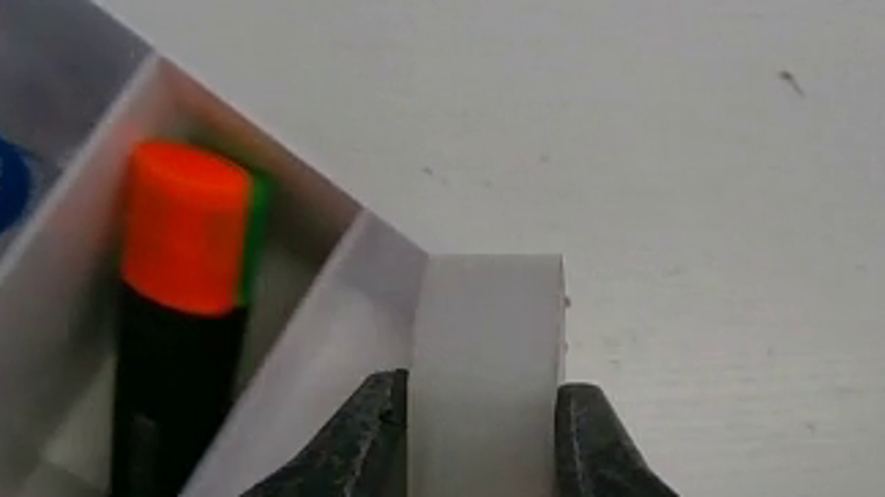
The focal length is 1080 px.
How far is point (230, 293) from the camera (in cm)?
24.1
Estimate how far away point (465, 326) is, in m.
0.15
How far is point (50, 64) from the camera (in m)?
0.24
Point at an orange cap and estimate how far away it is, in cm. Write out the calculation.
Position in the image: (187, 208)
Edge pixels: (180, 310), (194, 149)
Size in pixels = √((194 - 180)² + (310 - 149)²) = 162 px
Real size ≈ 3.6 cm
Distance from the camera = focal length × real size / size in pixels = 1080 × 3.6 / 162 = 24.0 cm
